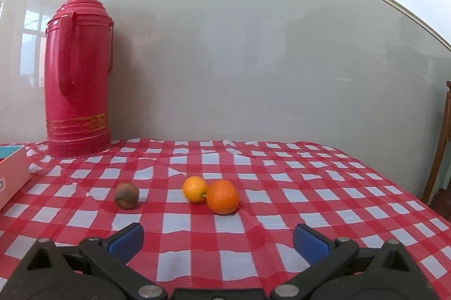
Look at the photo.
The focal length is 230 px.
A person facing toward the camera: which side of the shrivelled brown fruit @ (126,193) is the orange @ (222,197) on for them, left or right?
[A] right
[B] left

B

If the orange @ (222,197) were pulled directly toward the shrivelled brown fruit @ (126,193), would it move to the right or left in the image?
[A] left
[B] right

A

